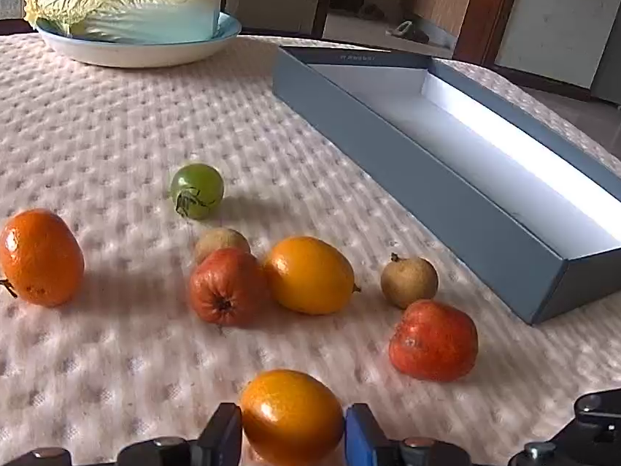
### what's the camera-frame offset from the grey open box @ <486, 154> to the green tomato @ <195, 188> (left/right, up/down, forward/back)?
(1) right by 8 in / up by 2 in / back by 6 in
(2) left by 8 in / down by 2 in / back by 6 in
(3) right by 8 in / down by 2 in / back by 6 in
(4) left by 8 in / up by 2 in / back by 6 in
2

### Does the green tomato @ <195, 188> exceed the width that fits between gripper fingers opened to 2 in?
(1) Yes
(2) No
2

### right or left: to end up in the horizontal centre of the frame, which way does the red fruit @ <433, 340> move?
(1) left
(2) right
1

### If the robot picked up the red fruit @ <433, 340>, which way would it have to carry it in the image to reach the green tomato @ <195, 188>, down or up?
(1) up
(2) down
1

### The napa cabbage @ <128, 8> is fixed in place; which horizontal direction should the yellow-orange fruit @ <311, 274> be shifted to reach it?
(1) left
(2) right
1

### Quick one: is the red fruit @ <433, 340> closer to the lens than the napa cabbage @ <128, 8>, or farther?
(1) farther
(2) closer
2

